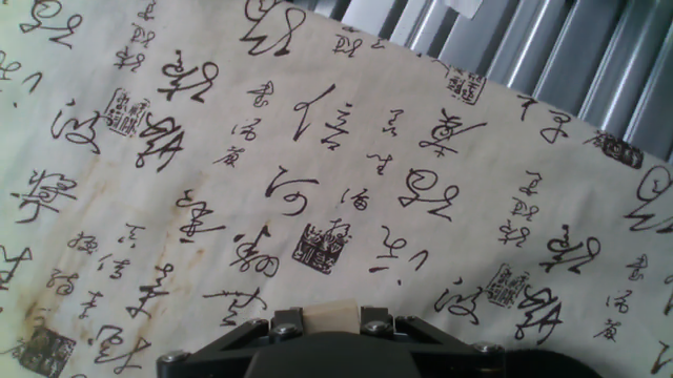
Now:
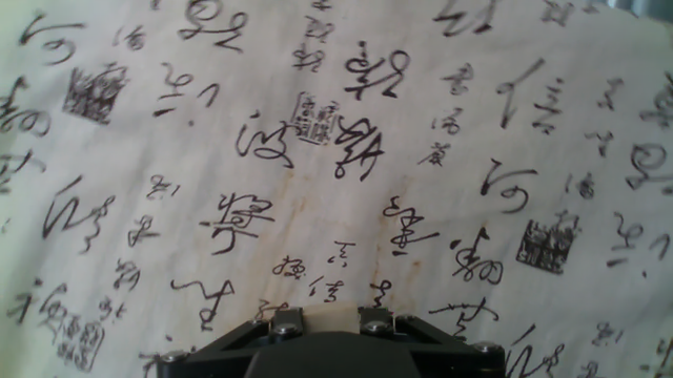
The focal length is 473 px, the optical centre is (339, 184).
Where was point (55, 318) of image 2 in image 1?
out of view
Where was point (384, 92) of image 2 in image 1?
[193, 97]
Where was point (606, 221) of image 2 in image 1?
[374, 231]
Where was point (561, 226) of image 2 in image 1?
[334, 232]
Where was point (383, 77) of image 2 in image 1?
[194, 83]
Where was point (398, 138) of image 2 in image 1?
[198, 138]
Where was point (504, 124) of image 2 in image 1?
[296, 137]
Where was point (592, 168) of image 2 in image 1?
[369, 184]
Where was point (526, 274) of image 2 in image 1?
[298, 271]
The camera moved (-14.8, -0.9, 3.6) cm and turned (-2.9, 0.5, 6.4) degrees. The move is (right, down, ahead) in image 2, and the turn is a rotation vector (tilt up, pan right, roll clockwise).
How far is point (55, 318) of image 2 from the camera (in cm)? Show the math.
Same point in image 1: out of view, so can't triangulate
Depth ≈ 29.6 cm
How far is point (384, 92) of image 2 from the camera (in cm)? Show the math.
Same point in image 1: (193, 97)
Lens distortion: small
With the camera's turn undone = (193, 97) rotated by (2.9, -0.5, -6.4) degrees = (177, 89)
Parallax in x = 177 - 384 = -207 px
Pixels from centre = 177 - 339 = -162 px
Depth = (focal length · move right - pixels from centre · move ahead) / parallax = (473 · (-14.8) - (-162) · 3.6) / (-207) = (-7000.4 - (-583.2)) / (-207) = -6417.2 / (-207) = 31.0 cm
